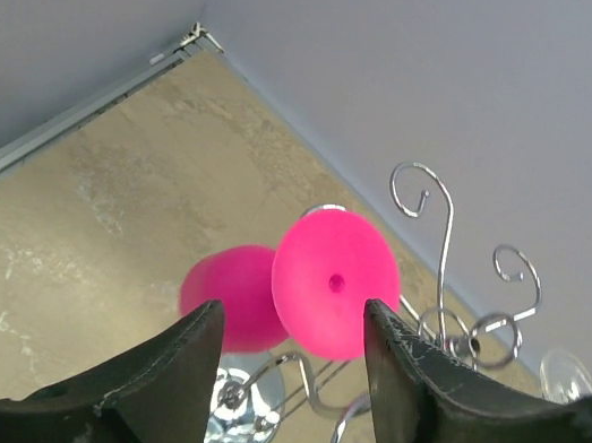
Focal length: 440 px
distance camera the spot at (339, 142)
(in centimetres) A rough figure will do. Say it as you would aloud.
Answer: Seventy-five centimetres.
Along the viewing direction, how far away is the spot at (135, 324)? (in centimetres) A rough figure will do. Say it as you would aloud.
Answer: Forty-eight centimetres.
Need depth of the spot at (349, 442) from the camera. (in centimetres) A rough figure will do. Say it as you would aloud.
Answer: Fifty-six centimetres.
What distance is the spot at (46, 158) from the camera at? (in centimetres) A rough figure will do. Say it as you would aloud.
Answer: Fifty centimetres.
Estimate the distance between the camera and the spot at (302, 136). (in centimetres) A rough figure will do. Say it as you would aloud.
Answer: Seventy-five centimetres.
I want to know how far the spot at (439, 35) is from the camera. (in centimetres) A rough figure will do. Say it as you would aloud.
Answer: Fifty-seven centimetres.
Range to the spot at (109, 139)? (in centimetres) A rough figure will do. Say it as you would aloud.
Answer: Fifty-five centimetres.
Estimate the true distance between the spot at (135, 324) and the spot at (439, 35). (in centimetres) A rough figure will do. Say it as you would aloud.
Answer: Fifty-two centimetres.
